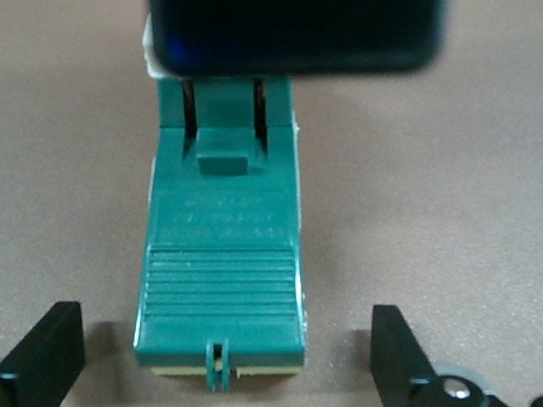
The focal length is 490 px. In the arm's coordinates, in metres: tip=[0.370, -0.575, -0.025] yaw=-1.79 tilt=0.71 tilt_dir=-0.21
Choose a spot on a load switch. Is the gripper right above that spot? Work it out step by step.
Load switch: at (221, 257)
Going straight down, the gripper lands at: (226, 334)
Gap right in the picture ≈ 0.002 m
Gap up in the picture ≈ 0.008 m
Picture right, in the arm's axes = (cos(yaw), sin(yaw)) = (cos(-1.79), sin(-1.79)) = (-0.217, -0.976)
Picture up, in the arm's axes = (-sin(yaw), cos(yaw)) = (0.976, -0.217)
Move = gap right × picture right + gap up × picture up = 0.002 × (-0.217, -0.976) + 0.008 × (0.976, -0.217) = (0.007, -0.004) m
New position = tip + move = (0.370, -0.575) + (0.007, -0.004) = (0.377, -0.579) m
Length of the move = √(0.007² + (-0.004)²) = 0.008 m
Lined up (within 0.02 m)? 0.008 < 0.02, so yes
